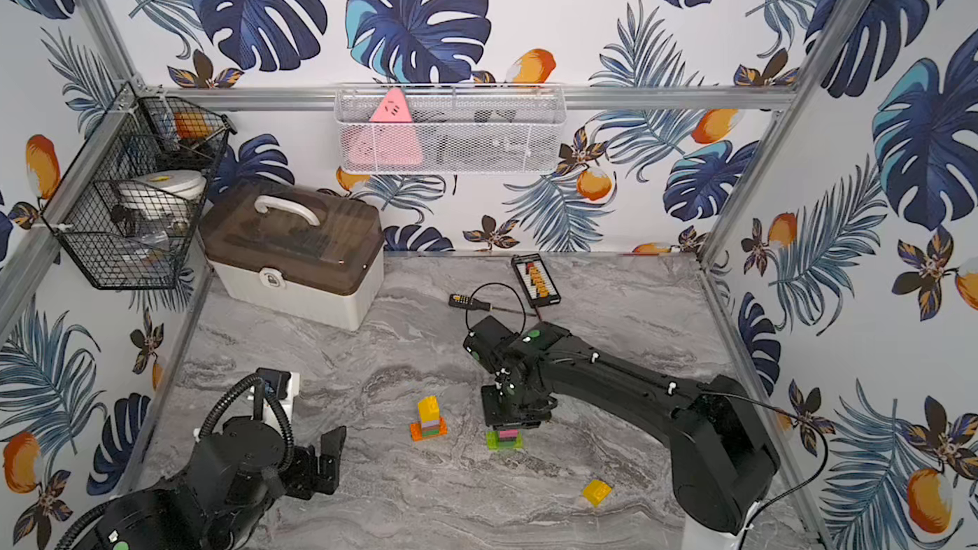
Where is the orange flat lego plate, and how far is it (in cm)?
(416, 432), 94.1 cm
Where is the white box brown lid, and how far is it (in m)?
(303, 250), 0.995 m
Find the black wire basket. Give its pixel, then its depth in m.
(129, 201), 0.815 m
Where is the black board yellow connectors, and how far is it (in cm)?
(535, 277), 117.0 cm
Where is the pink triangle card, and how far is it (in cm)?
(388, 140), 88.4 cm
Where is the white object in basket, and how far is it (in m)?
(166, 192), 0.811 m
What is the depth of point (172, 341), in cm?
112.5
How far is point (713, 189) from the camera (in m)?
1.129
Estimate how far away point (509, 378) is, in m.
0.678
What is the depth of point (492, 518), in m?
0.858
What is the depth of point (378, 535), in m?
0.844
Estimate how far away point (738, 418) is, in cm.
50.2
